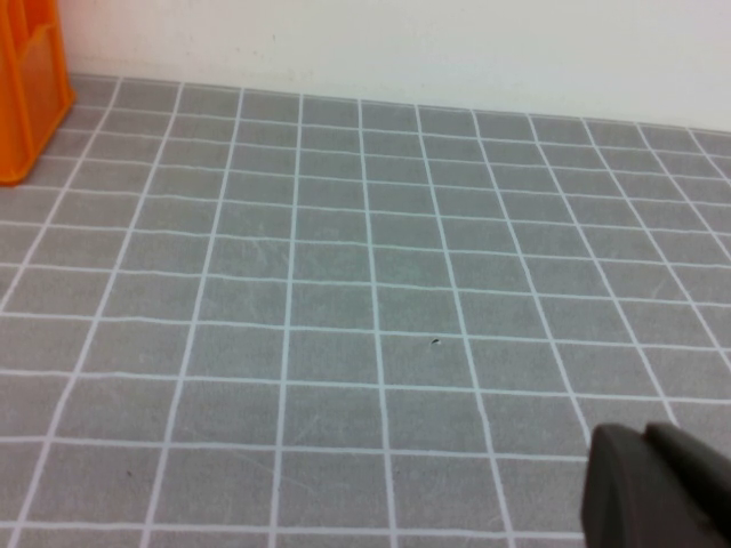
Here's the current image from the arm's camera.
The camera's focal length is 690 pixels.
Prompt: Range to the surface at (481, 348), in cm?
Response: 36.6cm

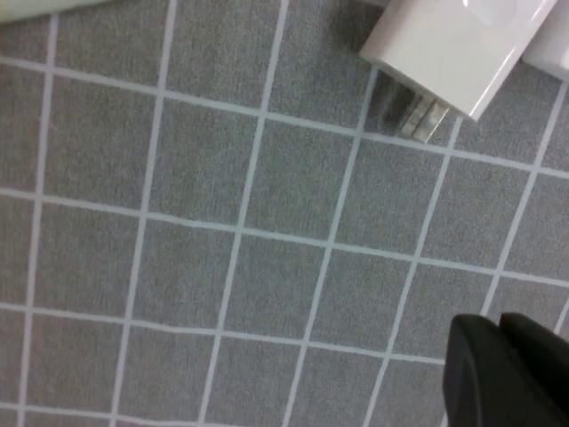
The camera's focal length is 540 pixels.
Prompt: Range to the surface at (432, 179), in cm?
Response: 22.4cm

